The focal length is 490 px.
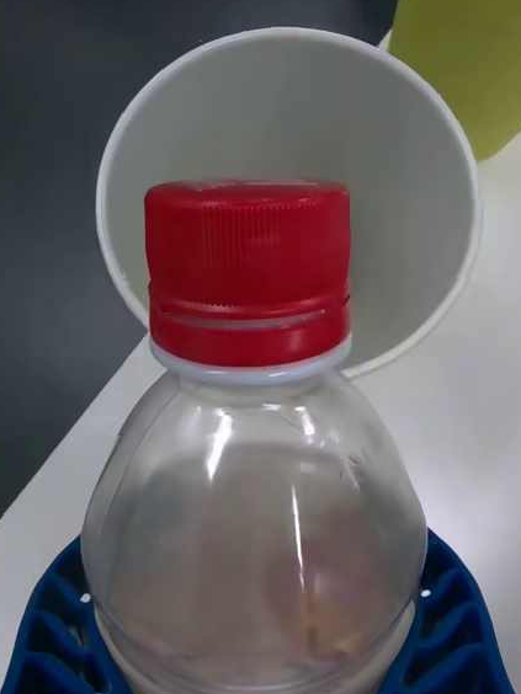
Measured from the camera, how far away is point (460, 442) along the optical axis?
46.4cm

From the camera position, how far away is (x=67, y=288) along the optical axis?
1.29 metres

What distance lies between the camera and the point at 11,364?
1.25 m

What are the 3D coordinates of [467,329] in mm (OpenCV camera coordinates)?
(208, -18, 486)

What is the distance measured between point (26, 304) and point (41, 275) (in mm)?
89

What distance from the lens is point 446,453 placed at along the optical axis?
462 millimetres

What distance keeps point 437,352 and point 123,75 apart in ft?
4.46

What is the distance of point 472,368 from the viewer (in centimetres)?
47.8

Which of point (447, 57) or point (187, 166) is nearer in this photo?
point (187, 166)

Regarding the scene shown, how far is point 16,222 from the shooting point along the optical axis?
4.388 ft

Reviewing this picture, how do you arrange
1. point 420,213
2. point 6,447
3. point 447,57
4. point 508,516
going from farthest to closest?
point 6,447 → point 508,516 → point 447,57 → point 420,213

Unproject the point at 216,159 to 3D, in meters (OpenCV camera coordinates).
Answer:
(-0.032, -0.135, 0.349)

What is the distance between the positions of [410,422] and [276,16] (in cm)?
141.3

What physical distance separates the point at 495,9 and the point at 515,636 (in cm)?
50.7

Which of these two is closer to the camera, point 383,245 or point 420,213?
point 420,213

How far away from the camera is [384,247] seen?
1.190 feet

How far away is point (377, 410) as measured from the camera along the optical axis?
470 mm

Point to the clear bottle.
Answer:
[250, 505]
